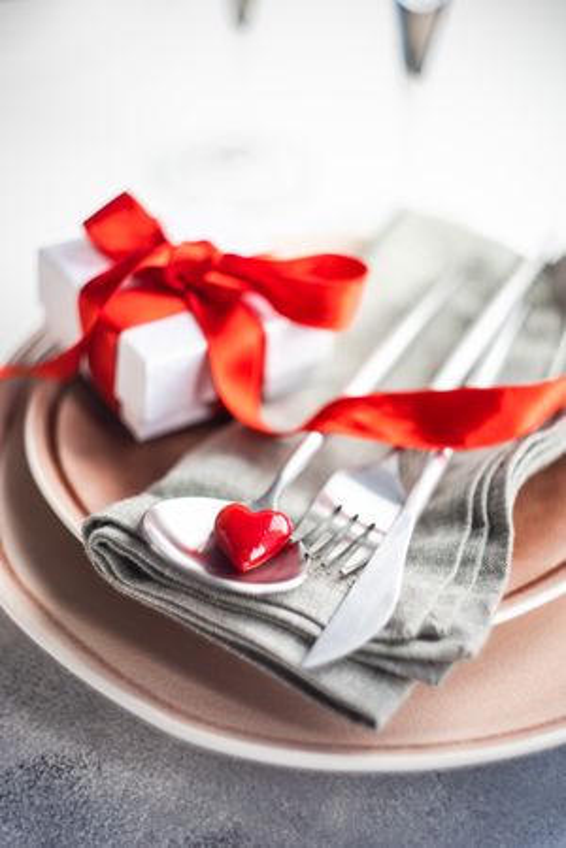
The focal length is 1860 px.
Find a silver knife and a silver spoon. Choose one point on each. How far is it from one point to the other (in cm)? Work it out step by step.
Silver knife: pixel (397, 541), depth ≈ 57.6 cm
Silver spoon: pixel (289, 564), depth ≈ 56.3 cm
Difference in the image plane ≈ 3.4 cm
Depth difference = 57.6 - 56.3 = 1.3 cm
Total distance = √(difference in the image plane² + depth difference²) = √(3.4² + 1.3²) = 3.6 cm
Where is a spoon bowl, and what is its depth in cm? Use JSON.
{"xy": [202, 553], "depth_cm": 55.9}
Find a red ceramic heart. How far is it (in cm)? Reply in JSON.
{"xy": [251, 536], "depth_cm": 55.5}
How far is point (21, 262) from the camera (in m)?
0.786
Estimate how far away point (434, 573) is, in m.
0.572
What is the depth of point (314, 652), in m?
0.535
